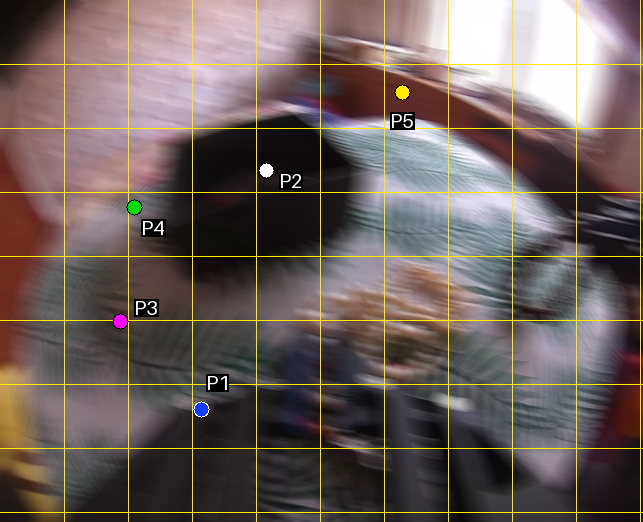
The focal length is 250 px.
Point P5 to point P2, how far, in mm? Approximately 1448 mm.
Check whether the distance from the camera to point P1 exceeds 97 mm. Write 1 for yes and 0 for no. 0
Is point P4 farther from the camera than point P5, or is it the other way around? Point P5, I'd say.
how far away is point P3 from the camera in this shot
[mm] I'd say 135 mm.
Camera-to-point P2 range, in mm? That's 222 mm.
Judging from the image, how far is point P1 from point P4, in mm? Around 250 mm, point to point.
